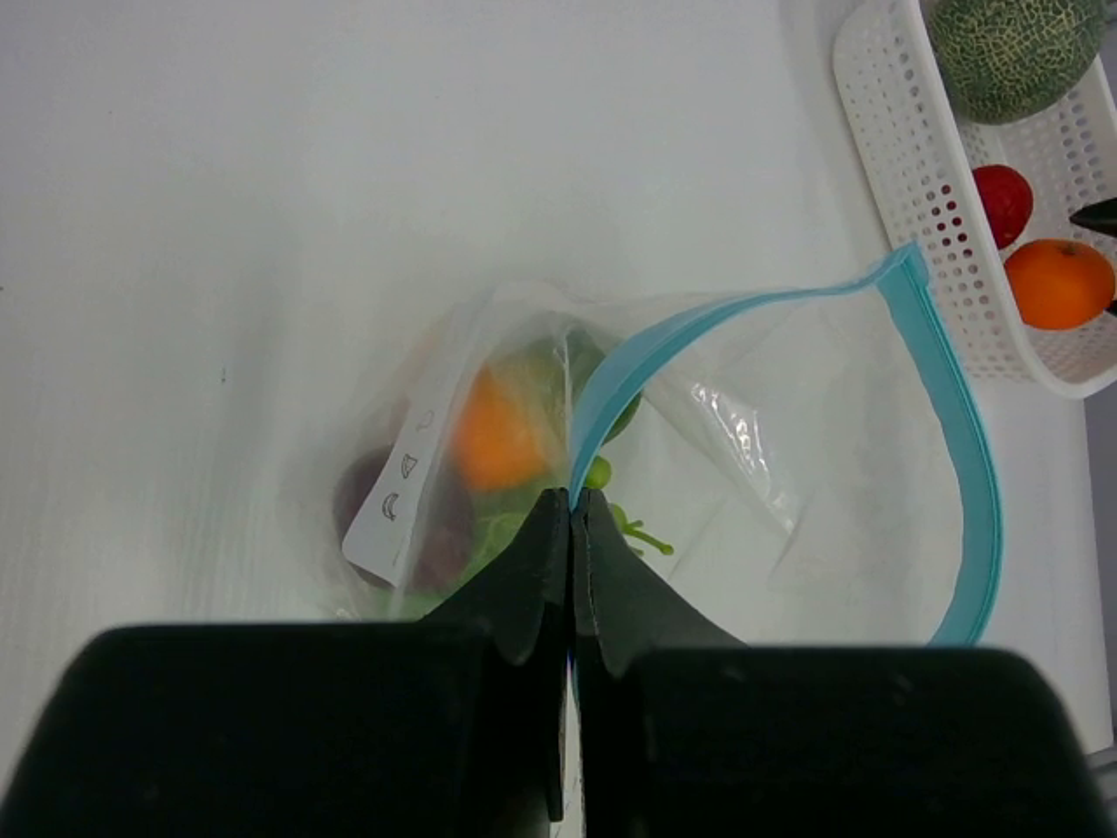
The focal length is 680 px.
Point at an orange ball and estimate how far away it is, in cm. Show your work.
Position in the image: (1060, 278)
Opposite edges: (1060, 240), (1060, 329)
Span in pixels = 329 − 240 = 89 px
Physical span ≈ 6.7 cm
Distance from the camera = focal length × physical span / span in pixels = 680 × 6.7 / 89 = 51.2 cm
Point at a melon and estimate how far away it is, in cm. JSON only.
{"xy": [1014, 56], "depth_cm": 48.9}
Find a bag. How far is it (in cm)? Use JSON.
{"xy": [786, 446], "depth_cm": 45.8}
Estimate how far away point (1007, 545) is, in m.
0.57
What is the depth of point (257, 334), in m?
0.31
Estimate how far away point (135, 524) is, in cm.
28.1
